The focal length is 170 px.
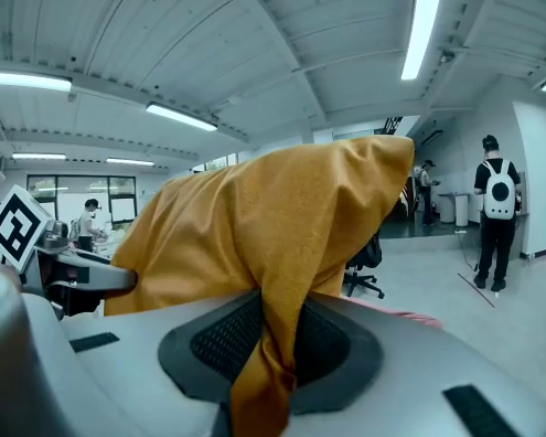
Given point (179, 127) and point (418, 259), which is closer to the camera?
point (418, 259)

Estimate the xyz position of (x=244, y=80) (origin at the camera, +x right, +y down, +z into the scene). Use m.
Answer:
(-0.400, -1.861, 1.819)

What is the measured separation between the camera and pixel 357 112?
2.613 m

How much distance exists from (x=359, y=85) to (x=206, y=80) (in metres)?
2.247

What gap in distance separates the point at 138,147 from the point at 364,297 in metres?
5.171

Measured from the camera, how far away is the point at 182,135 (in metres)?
3.184

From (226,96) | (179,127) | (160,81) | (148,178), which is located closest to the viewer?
(160,81)

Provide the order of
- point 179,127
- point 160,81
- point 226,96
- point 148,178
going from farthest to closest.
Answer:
point 148,178 > point 179,127 > point 226,96 > point 160,81

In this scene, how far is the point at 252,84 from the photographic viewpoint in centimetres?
193.4

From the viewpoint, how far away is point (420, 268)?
1980mm

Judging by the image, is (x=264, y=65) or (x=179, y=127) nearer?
(x=264, y=65)

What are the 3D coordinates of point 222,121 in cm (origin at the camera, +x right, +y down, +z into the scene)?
(-101.4, -189.2, 291.5)

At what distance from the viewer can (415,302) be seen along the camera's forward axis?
1.382m

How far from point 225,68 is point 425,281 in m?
3.726

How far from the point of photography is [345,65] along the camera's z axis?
1.561 metres

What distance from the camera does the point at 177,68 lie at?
1.398 m

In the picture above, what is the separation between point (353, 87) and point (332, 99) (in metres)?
0.443

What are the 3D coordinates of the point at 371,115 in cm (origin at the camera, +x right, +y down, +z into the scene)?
(185.3, -192.5, 252.6)

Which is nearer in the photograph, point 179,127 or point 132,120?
point 132,120

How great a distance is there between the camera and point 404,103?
7.122 ft

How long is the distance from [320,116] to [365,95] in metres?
0.893

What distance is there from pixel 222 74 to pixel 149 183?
459.1 centimetres

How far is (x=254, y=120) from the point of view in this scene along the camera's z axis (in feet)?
9.944
